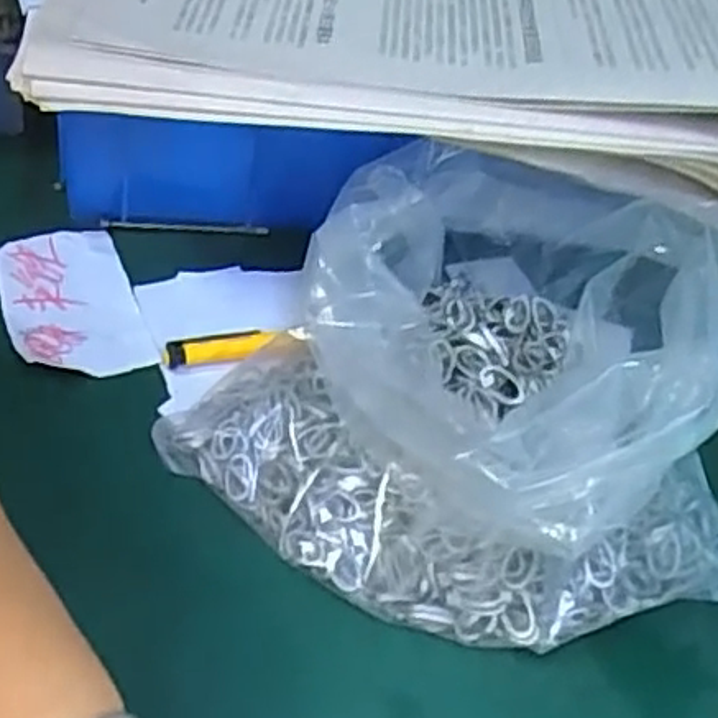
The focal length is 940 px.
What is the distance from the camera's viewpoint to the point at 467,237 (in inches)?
14.83

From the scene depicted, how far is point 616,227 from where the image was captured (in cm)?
33.1

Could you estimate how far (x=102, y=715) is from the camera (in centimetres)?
21.8

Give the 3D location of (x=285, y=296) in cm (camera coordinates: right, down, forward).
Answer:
(-3.1, -2.7, 39.1)

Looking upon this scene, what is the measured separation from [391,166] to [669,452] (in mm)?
138

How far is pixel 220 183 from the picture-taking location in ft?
1.398

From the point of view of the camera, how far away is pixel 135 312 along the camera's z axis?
0.373 metres

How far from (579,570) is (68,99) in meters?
0.227

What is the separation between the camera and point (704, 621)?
0.343 m

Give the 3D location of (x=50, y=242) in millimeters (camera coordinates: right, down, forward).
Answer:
(-130, -49, 380)

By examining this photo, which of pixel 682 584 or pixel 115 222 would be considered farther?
pixel 115 222

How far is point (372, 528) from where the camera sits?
1.046 feet

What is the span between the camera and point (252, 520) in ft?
1.062

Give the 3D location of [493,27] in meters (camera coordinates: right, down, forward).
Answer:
(0.050, -0.124, 0.350)

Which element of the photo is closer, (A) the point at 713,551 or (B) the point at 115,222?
(A) the point at 713,551

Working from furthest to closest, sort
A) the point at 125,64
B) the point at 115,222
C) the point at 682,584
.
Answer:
the point at 115,222, the point at 682,584, the point at 125,64

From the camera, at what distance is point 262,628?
30.4cm

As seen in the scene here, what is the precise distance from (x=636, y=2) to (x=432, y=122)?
106mm

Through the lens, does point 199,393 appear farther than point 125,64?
Yes

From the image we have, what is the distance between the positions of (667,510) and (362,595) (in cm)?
10.9

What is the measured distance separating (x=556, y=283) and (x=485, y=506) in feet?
0.359

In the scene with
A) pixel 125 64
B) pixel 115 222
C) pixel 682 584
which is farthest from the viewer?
pixel 115 222

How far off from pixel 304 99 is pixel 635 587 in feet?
0.627
